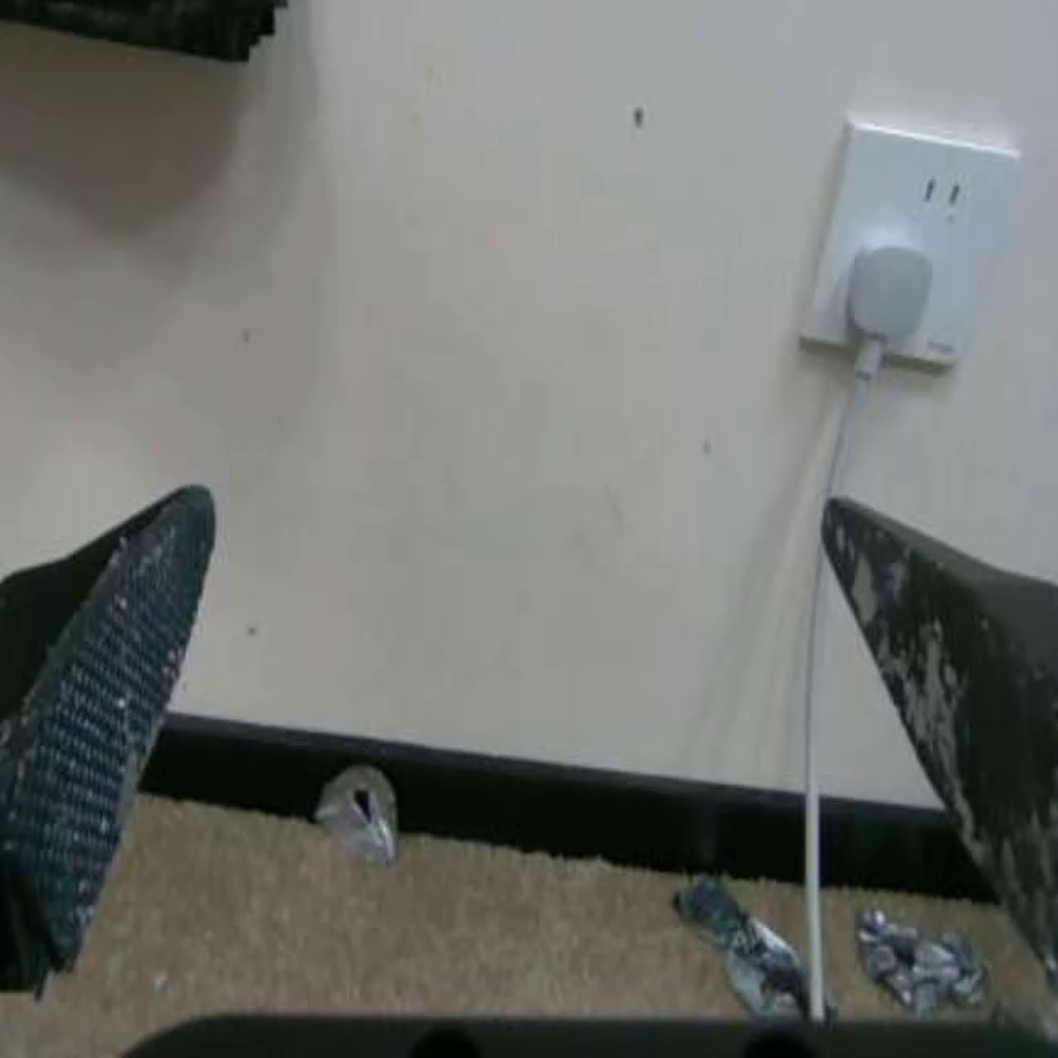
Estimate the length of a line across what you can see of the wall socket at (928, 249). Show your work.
True span ~ 11.2 cm
Edges: (827, 226), (994, 264)
Span in pixels = sqrt((994 - 827)**2 + (264 - 226)**2) = 171 px
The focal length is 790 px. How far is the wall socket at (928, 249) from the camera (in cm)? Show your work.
Distance = focal length * true span / span in pixels = 790 * 11.2 / 171 = 51.7 cm
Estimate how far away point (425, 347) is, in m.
0.529
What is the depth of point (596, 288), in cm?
51.2
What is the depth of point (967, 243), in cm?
49.5
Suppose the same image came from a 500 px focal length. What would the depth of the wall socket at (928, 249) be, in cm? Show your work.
Distance = focal length * true span / span in pixels = 500 * 11.2 / 171 = 32.7 cm
